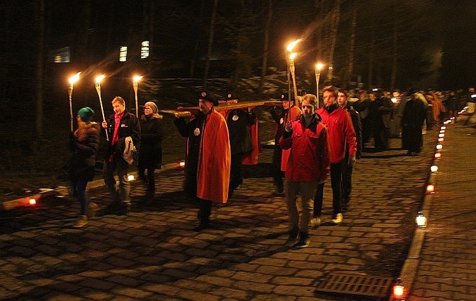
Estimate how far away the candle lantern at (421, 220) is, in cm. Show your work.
Edges: (420, 210), (420, 228)
Physical size ~ 22.8 cm
Apparent size = 228 - 210 = 18 px
Focal length ~ 570 px
Depth = focal length * physical size / apparent size = 570 * 22.8 / 18 = 722.0 cm
